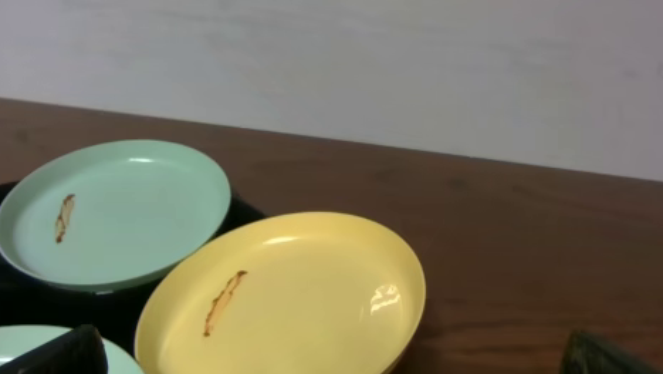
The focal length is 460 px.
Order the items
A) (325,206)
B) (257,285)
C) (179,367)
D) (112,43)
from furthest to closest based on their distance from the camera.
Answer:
(112,43) > (325,206) > (257,285) > (179,367)

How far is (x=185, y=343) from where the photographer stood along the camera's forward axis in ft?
0.938

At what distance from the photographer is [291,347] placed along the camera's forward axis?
285mm

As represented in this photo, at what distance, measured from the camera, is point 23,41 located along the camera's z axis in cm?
61.4

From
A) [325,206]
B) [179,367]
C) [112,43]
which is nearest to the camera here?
[179,367]

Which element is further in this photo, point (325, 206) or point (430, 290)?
point (325, 206)

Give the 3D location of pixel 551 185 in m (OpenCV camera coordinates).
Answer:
(0.260, -0.001, 0.545)

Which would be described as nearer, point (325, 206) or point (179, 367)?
point (179, 367)

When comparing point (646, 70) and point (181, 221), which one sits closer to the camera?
point (181, 221)

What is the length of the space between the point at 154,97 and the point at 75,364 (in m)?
0.596

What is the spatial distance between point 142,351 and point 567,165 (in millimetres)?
539

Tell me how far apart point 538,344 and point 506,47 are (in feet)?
1.138

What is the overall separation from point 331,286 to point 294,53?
343 millimetres

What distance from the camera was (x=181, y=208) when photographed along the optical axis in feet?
1.320

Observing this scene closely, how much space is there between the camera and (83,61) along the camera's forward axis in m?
0.615

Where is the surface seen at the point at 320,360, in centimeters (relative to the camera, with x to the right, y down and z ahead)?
(-0.7, 10.5, 27.6)

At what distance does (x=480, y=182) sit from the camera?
0.538 meters

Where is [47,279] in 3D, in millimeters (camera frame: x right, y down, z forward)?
(-200, 65, 318)

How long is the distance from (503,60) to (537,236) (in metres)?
0.216

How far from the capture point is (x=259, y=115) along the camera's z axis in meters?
0.617

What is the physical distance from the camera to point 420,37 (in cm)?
54.1

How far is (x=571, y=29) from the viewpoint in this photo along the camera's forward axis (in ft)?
1.688

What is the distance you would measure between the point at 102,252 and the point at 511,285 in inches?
13.02
